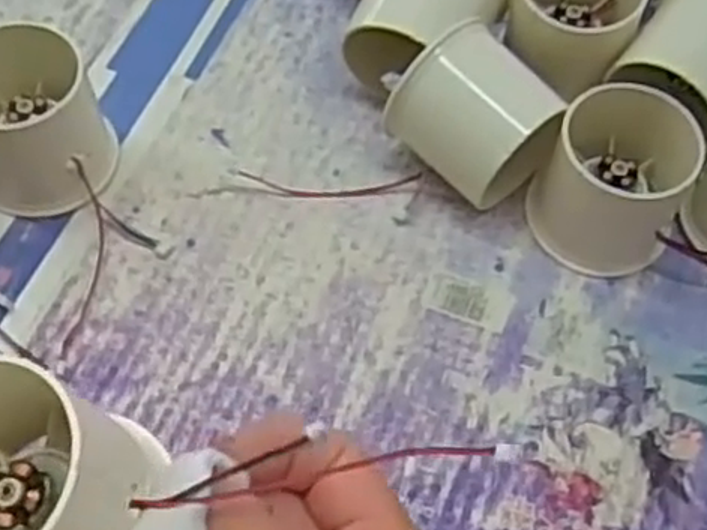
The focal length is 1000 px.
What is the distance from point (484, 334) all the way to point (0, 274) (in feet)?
0.594

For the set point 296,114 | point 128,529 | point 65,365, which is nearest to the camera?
point 128,529

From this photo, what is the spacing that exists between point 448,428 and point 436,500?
0.027 meters

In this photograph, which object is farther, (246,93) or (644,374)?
(246,93)

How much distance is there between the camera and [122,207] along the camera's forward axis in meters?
0.391

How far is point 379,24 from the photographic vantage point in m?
0.382

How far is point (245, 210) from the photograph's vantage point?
0.392 metres

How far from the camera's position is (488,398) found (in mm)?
356

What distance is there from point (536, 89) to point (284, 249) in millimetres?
112

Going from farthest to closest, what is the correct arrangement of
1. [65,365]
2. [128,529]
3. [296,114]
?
1. [296,114]
2. [65,365]
3. [128,529]

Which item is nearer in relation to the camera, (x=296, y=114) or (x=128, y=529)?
(x=128, y=529)

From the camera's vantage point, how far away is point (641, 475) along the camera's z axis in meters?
0.344

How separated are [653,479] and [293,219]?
165 mm

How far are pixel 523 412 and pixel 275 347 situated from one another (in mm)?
92

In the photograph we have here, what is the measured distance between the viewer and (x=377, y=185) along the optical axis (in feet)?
1.321

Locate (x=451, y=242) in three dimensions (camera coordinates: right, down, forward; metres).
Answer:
(0.038, -0.009, 0.391)

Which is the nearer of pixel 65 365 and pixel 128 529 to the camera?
pixel 128 529

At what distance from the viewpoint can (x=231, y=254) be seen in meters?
0.382

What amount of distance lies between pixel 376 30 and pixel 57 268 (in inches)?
5.94

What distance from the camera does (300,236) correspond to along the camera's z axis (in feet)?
1.274

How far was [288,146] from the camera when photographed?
411mm

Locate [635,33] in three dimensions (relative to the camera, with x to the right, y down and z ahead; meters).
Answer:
(0.110, -0.090, 0.393)

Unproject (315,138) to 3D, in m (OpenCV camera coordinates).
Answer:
(-0.015, -0.052, 0.414)
